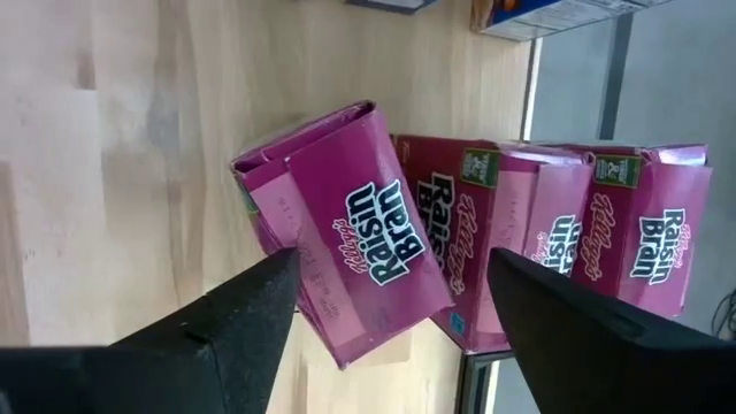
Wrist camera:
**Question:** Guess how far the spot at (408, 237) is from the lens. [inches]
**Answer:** 4.3

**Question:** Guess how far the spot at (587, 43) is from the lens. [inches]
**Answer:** 51.8

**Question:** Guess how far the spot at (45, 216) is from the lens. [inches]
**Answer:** 8.7

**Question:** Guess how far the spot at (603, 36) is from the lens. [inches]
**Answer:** 52.4

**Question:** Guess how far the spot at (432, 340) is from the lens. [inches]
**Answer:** 12.8

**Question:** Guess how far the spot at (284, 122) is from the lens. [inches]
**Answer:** 8.3

